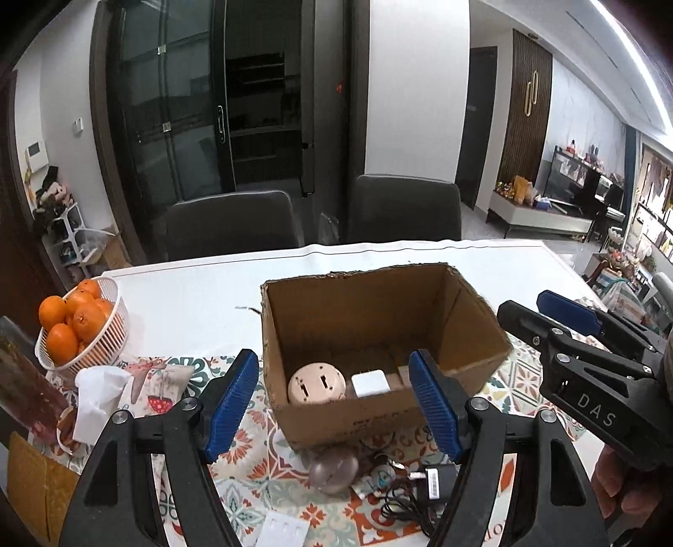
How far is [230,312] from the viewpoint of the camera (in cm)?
44.7

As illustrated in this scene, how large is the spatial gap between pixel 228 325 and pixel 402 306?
29.2 centimetres

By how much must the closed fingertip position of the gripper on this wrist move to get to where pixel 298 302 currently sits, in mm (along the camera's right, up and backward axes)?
(-40, 15, -170)

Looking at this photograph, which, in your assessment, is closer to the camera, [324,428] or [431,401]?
[431,401]

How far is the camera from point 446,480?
8.21 inches

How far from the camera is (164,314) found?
0.435 meters

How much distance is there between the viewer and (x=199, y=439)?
0.205 ft

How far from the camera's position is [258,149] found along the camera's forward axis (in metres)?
2.755

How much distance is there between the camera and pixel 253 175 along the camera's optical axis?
2.958 metres

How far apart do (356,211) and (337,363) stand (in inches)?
21.07

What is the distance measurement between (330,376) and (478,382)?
171 mm

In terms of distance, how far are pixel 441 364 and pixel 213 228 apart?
0.607 metres

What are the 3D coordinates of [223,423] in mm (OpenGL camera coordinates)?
(-37, -47, -74)

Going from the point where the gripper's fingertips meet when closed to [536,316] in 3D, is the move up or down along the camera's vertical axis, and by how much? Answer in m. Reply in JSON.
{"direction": "up", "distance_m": 0.018}

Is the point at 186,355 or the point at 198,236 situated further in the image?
the point at 198,236

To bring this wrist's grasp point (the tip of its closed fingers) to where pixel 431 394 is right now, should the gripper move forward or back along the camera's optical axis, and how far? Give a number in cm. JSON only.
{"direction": "back", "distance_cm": 4.4}

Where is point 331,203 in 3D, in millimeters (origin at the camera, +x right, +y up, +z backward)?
(-16, 544, -1644)

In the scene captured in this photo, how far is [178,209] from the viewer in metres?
0.589

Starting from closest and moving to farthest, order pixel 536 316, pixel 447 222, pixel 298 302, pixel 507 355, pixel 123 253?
1. pixel 536 316
2. pixel 507 355
3. pixel 298 302
4. pixel 447 222
5. pixel 123 253

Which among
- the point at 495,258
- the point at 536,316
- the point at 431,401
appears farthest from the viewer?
the point at 495,258

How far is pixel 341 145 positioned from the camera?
138.7cm

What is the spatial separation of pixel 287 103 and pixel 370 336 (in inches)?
120.31

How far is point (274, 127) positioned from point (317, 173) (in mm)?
1699

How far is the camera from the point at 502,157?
6.626 feet

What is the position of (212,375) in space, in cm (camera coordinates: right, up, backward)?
(-18.4, -13.5, -34.5)

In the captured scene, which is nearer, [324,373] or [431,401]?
[431,401]

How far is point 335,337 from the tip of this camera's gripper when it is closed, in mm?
226
